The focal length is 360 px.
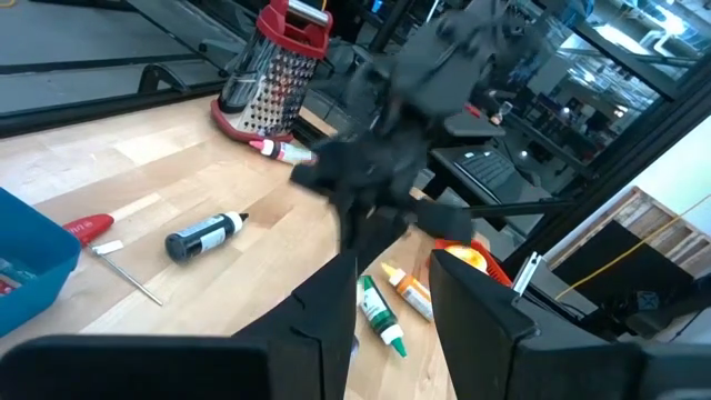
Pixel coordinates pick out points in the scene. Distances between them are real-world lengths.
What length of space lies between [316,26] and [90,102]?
0.37 m

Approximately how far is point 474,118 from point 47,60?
6.916ft

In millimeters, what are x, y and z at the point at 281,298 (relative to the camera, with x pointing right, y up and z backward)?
(-97, -119, -452)

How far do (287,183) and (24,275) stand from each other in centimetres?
38.4

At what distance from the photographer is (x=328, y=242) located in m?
0.58

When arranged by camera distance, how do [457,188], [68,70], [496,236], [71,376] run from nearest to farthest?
1. [71,376]
2. [496,236]
3. [457,188]
4. [68,70]

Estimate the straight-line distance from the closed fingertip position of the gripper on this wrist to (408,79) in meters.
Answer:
0.19

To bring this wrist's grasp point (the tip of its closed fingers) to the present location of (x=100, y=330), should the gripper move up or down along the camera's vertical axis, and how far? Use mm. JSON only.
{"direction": "down", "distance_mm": 95}

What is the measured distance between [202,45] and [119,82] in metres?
0.99

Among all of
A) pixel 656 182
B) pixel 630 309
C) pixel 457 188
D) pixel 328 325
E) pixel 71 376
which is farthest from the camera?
pixel 656 182

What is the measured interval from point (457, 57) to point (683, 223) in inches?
144.75

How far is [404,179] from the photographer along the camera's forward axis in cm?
32.5

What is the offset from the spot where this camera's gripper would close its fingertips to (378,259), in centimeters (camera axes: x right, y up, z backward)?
(2.3, -7.7, -51.1)

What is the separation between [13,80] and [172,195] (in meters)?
1.80

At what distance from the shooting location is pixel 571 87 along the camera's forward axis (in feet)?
10.31

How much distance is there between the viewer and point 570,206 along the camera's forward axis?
68.4cm

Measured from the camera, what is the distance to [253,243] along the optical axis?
0.49 metres

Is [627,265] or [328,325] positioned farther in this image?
[627,265]

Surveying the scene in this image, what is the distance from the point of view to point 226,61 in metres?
2.82

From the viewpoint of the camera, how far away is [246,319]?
40.4 cm

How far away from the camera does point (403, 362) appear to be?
481mm

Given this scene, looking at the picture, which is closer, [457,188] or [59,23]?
[457,188]

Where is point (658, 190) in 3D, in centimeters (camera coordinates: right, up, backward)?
(243.3, 10.5, -289.0)

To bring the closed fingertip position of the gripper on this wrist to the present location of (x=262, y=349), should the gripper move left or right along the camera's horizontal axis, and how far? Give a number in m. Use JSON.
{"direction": "left", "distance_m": 0.019}

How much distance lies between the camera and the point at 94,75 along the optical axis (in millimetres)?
1935

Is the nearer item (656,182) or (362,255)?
(362,255)

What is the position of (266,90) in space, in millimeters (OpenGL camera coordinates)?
(-161, 195, -620)
